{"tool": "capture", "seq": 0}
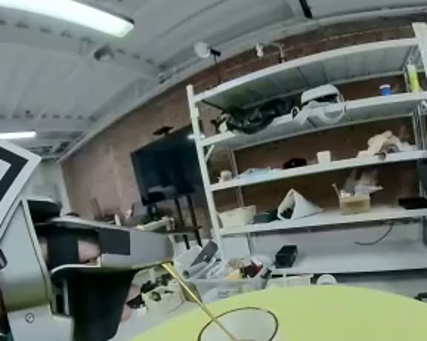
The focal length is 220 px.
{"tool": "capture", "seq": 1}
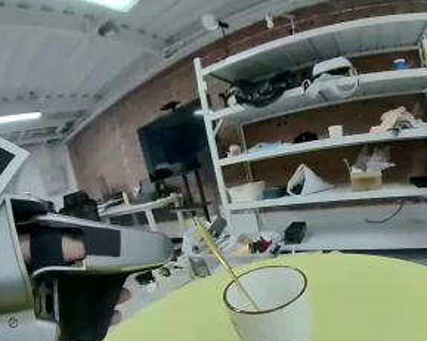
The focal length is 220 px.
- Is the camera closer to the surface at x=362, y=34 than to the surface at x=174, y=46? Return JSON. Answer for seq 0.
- {"result": true}
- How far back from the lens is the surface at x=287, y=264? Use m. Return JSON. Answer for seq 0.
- {"result_m": 1.93}
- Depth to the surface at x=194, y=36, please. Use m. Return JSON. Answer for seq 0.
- {"result_m": 3.23}
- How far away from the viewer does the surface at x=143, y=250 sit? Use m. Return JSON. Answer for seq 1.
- {"result_m": 0.17}
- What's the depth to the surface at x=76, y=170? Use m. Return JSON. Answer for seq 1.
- {"result_m": 5.97}
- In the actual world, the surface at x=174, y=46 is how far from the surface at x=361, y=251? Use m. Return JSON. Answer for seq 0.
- {"result_m": 3.72}
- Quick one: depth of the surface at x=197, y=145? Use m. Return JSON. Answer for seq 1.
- {"result_m": 2.89}
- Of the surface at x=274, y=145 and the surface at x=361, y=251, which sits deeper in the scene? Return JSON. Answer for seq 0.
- {"result": "surface at x=274, y=145"}
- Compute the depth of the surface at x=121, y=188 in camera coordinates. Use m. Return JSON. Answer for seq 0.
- {"result_m": 4.42}
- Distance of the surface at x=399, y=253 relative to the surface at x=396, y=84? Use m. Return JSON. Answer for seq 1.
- {"result_m": 1.58}
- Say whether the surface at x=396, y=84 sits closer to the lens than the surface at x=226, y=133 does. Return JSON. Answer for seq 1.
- {"result": true}
